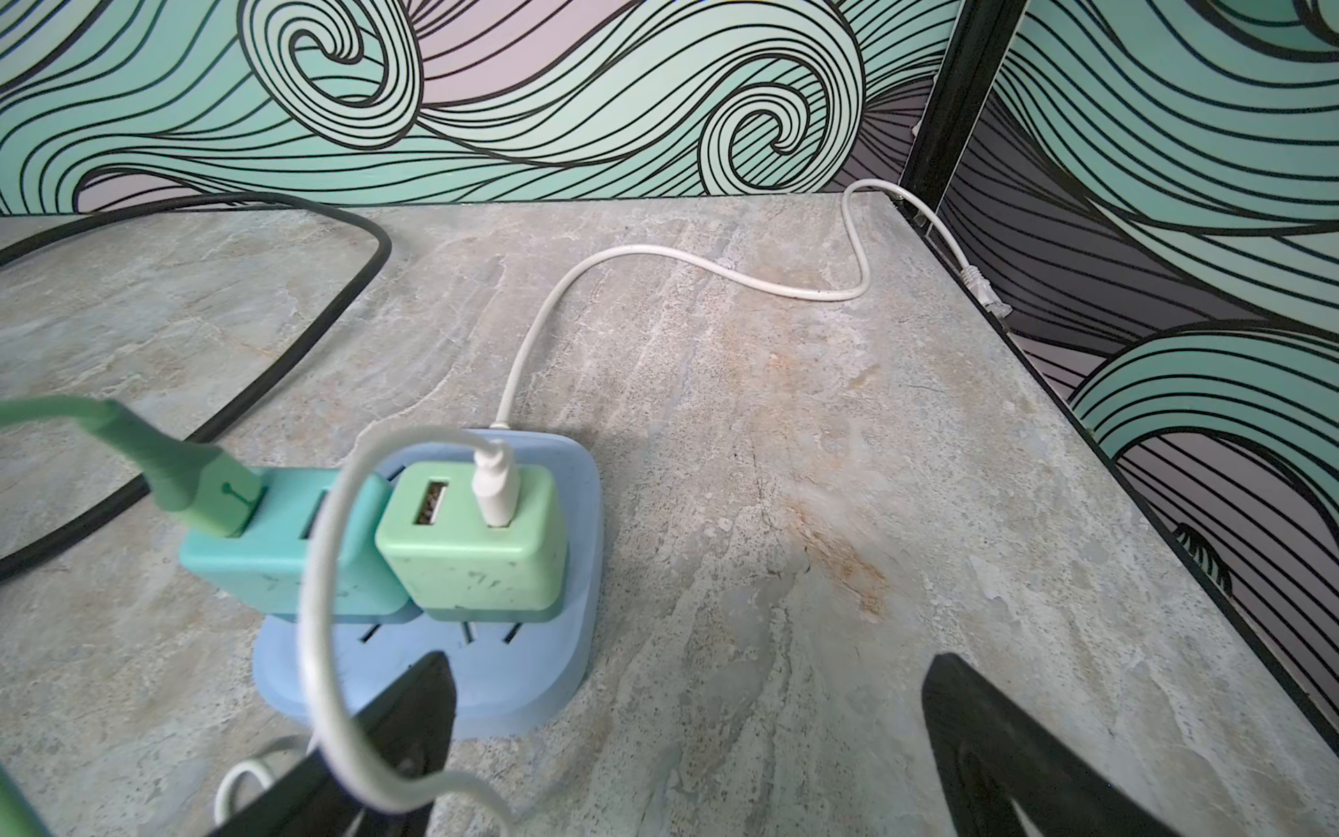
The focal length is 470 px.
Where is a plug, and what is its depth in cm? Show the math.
Position in the image: (476, 570)
Opposite edges: (471, 464), (471, 620)
Size in the image = 620 - 464 = 156 px
True size: about 4.7 cm
Distance from the camera = focal length * true size / size in the image = 470 * 4.7 / 156 = 14.2 cm
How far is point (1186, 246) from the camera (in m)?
0.25
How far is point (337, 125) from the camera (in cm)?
36.2
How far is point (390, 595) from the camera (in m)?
0.14
